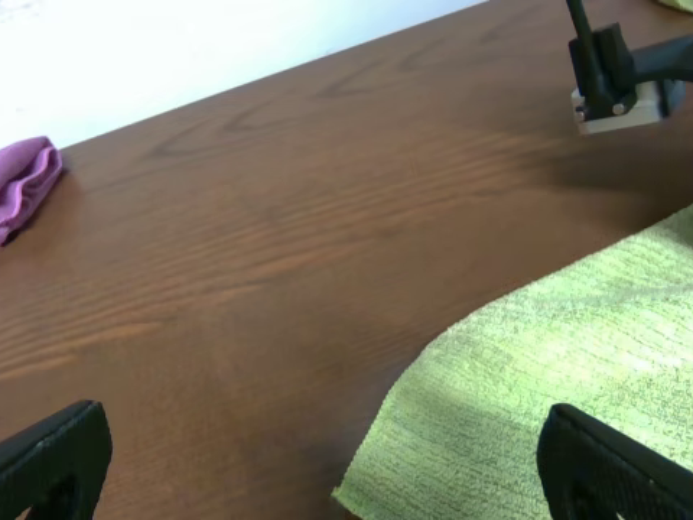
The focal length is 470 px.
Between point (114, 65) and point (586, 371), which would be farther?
point (114, 65)

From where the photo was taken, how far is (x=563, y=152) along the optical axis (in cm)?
36.9

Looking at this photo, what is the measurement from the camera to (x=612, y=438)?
7.9 centimetres

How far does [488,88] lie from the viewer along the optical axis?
459 millimetres

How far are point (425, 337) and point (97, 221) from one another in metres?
0.321

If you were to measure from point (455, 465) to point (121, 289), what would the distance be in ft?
0.872

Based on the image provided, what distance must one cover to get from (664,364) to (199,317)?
26.5 centimetres

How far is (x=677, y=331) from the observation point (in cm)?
24.4

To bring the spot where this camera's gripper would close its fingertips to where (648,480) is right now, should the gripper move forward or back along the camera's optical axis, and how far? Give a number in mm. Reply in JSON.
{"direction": "back", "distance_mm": 28}

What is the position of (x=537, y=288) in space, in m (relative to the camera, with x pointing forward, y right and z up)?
(0.279, 0.111, -0.016)

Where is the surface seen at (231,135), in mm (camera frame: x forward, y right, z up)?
(490, -122, 132)

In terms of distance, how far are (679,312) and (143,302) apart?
12.97 inches

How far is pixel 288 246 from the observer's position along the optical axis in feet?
1.138

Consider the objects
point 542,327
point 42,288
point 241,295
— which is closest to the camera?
point 542,327

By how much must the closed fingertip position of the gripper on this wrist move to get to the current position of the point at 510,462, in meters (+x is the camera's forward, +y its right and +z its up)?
(0.119, 0.080, -0.057)

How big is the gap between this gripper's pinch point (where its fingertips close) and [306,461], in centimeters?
15.2

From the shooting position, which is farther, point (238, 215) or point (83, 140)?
point (83, 140)

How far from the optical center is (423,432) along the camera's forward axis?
23.2 centimetres

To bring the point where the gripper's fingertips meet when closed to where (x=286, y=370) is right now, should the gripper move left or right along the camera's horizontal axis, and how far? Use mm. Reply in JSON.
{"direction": "left", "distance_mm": 29}

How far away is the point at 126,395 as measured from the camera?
27.7 cm

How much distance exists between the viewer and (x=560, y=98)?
423 mm

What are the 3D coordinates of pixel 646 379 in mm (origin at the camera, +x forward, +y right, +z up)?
(230, 143, -57)

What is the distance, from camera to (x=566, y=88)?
433 mm

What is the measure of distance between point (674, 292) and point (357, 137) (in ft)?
0.910

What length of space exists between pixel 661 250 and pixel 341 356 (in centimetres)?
19.6

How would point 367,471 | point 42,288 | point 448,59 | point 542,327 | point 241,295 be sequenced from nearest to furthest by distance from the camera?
point 367,471
point 542,327
point 241,295
point 42,288
point 448,59
